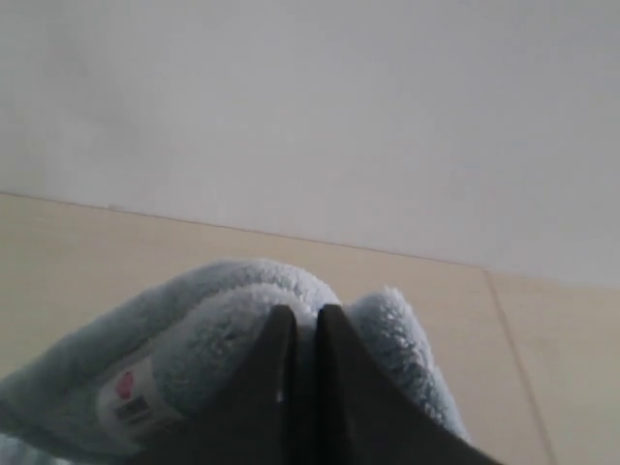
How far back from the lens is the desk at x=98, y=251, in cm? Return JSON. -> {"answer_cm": 62.3}
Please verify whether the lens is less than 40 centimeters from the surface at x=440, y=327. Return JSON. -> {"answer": false}
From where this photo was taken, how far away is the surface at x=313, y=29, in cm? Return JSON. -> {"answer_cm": 52.5}
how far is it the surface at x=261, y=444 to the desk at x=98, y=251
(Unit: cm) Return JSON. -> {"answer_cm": 62.1}
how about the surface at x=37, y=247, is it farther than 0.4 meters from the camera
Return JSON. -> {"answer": true}
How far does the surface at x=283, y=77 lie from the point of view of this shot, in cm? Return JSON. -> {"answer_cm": 56.1}
